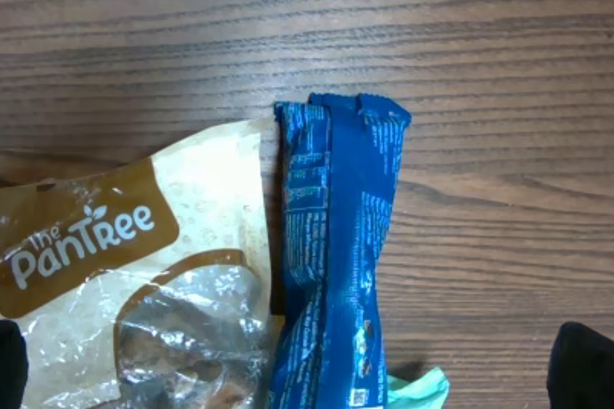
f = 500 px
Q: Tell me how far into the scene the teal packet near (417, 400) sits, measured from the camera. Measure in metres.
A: Approximately 0.23 meters.
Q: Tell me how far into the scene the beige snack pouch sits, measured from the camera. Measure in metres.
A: Approximately 0.19 meters.
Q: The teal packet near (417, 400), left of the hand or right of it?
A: Right.
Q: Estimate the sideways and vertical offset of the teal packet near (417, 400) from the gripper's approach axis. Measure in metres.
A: 0.06 meters right, 0.13 meters down.
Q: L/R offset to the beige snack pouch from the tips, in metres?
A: 0.06 meters left.
